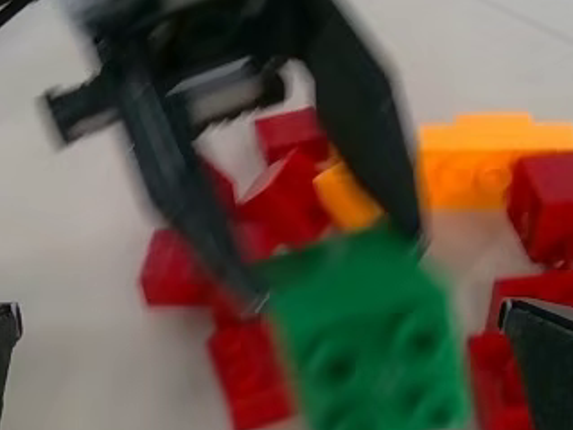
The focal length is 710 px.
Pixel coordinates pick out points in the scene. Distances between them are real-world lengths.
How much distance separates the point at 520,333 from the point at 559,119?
0.906 feet

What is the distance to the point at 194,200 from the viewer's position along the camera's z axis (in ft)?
0.512

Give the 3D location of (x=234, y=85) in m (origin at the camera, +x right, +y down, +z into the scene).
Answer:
(-0.015, -0.035, 0.198)

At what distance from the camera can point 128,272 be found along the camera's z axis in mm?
297

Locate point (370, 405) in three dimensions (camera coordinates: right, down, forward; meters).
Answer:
(0.017, 0.038, 0.142)

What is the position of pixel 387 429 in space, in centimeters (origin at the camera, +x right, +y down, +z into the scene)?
(2.1, 4.4, 14.4)

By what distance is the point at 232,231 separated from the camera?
155 millimetres

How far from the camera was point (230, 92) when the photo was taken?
19.9cm

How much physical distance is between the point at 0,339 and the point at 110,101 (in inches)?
4.05

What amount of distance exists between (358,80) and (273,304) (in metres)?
0.059

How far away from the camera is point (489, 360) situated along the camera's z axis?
22.5 cm

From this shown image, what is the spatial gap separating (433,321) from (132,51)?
0.098 m

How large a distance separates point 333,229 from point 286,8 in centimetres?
11.6

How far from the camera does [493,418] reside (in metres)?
0.214

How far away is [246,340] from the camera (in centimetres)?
23.9

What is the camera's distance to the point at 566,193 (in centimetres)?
26.6

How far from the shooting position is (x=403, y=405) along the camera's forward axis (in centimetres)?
14.3
